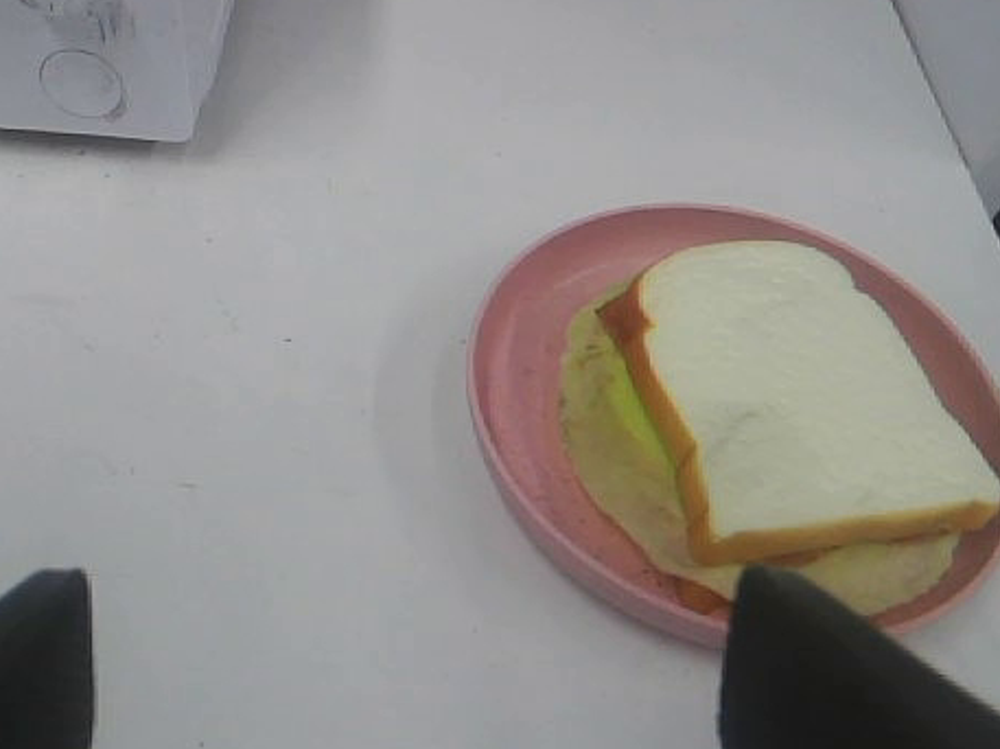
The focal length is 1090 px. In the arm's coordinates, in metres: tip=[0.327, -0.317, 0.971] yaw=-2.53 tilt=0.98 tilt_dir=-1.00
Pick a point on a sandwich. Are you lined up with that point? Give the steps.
Sandwich: pixel (751, 415)
Going straight down, the gripper lands: below the image
Offset right in the image ≈ 0.138 m
Offset up in the image ≈ 0.163 m
Image right, in the arm's axes = (cos(yaw), sin(yaw)) = (cos(-2.53), sin(-2.53)) = (-0.819, -0.574)
Image up, in the arm's axes = (-sin(yaw), cos(yaw)) = (0.574, -0.819)
Move = offset right · image right + offset up · image up = 0.138 · (-0.819, -0.574) + 0.163 · (0.574, -0.819) = (-0.019, -0.213) m
New position = tip + move = (0.327, -0.317) + (-0.019, -0.213) = (0.308, -0.530) m
Length of the move = √((-0.019)² + (-0.213)²) = 0.214 m
Lined up (within 0.02 m)? 0.214 ≥ 0.02, so no
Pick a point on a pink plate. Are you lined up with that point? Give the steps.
Pink plate: pixel (596, 252)
Going straight down, the gripper lands: below the image
Offset right in the image ≈ 0.103 m
Offset up in the image ≈ 0.271 m
Image right, in the arm's axes = (cos(yaw), sin(yaw)) = (cos(-2.53), sin(-2.53)) = (-0.819, -0.574)
Image up, in the arm's axes = (-sin(yaw), cos(yaw)) = (0.574, -0.819)
Move = offset right · image right + offset up · image up = 0.103 · (-0.819, -0.574) + 0.271 · (0.574, -0.819) = (0.071, -0.281) m
New position = tip + move = (0.327, -0.317) + (0.071, -0.281) = (0.398, -0.598) m
Length of the move = √(0.071² + (-0.281)²) = 0.290 m
Lined up (within 0.02 m)? 0.290 ≥ 0.02, so no
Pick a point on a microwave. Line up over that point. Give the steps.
Microwave: pixel (47, 5)
Going straight down, the gripper lands: below the image
Offset right in the image ≈ -0.128 m
Offset up in the image ≈ 0.327 m
Image right, in the arm's axes = (cos(yaw), sin(yaw)) = (cos(-2.53), sin(-2.53)) = (-0.819, -0.574)
Image up, in the arm's axes = (-sin(yaw), cos(yaw)) = (0.574, -0.819)
Move = offset right · image right + offset up · image up = -0.128 · (-0.819, -0.574) + 0.327 · (0.574, -0.819) = (0.293, -0.194) m
New position = tip + move = (0.327, -0.317) + (0.293, -0.194) = (0.620, -0.511) m
Length of the move = √(0.293² + (-0.194)²) = 0.351 m
Already lined up (within 0.02 m)? 0.351 ≥ 0.02, so no
